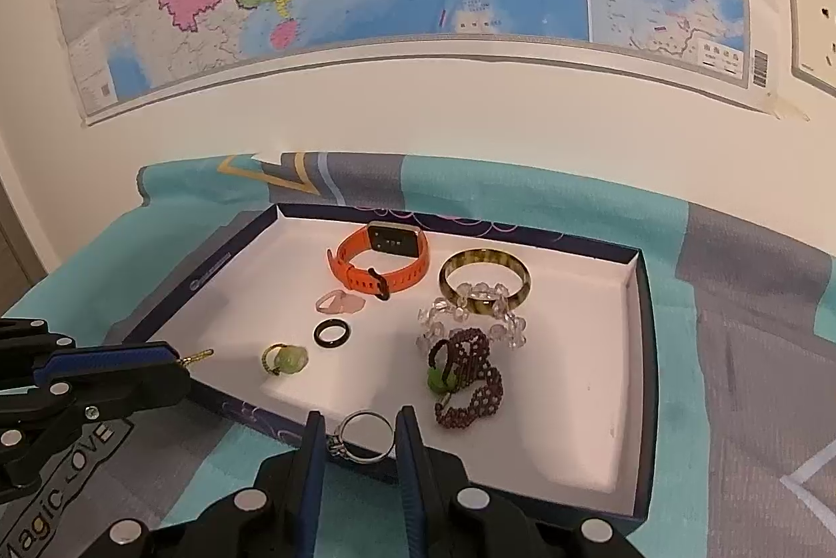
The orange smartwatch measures 69 mm across.
